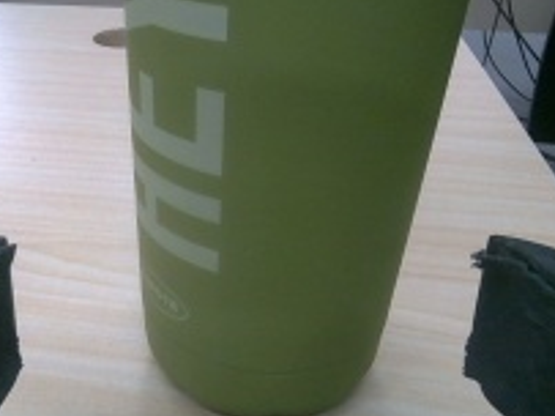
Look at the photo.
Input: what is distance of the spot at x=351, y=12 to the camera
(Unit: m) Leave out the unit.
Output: 0.102
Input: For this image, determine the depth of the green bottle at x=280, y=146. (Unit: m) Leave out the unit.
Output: 0.114
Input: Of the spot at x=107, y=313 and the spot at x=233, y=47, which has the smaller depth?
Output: spot at x=233, y=47
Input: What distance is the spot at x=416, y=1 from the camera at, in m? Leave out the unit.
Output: 0.106
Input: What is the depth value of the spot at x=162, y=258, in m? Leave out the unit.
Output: 0.140
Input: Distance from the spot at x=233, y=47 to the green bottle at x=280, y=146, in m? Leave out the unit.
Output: 0.021
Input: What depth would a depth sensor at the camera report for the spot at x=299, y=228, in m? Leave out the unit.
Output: 0.124
